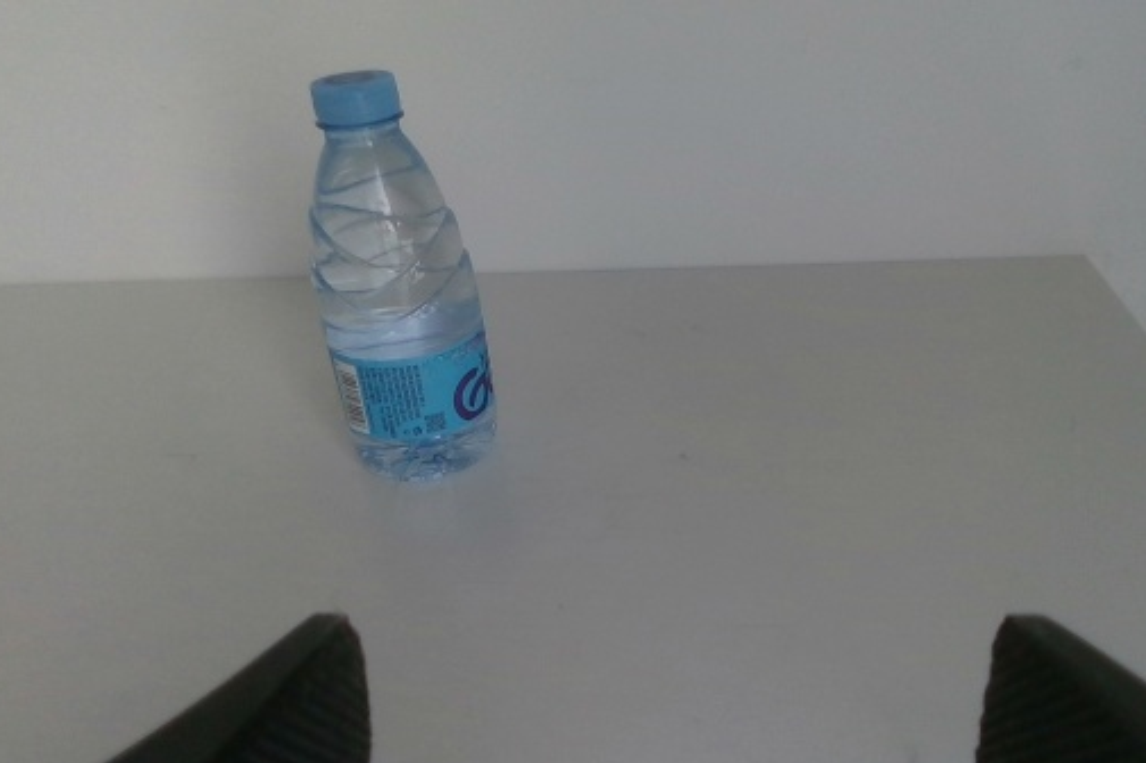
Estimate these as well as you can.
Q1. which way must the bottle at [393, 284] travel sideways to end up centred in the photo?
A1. right

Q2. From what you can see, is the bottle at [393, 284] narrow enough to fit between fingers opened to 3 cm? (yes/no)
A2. no

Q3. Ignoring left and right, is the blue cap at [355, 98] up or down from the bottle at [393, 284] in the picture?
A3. up

